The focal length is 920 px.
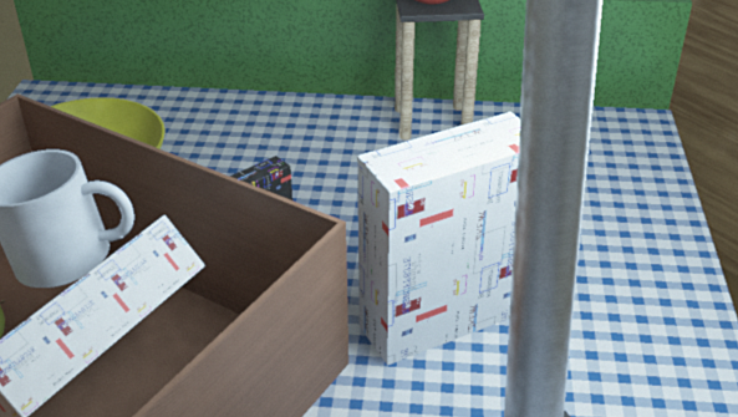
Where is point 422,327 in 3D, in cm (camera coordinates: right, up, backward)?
(5.0, -11.1, -86.0)

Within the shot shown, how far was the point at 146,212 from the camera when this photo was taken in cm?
91.3

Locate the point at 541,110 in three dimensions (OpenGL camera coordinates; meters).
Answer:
(0.098, 0.056, -0.521)

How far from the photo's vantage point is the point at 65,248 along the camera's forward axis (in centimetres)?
77.8

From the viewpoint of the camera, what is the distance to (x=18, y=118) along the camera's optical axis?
94.1 cm

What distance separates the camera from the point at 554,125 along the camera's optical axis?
52.2 centimetres

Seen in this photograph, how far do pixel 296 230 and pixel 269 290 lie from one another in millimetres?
111

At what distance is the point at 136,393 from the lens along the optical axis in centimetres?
83.5

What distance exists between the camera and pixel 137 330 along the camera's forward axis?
35.44 inches

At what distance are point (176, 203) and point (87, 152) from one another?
0.376 ft

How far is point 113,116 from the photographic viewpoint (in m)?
1.155

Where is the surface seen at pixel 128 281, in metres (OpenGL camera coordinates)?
(-0.199, -0.061, -0.760)

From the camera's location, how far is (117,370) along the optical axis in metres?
0.858

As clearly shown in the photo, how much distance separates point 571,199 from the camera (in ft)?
1.790
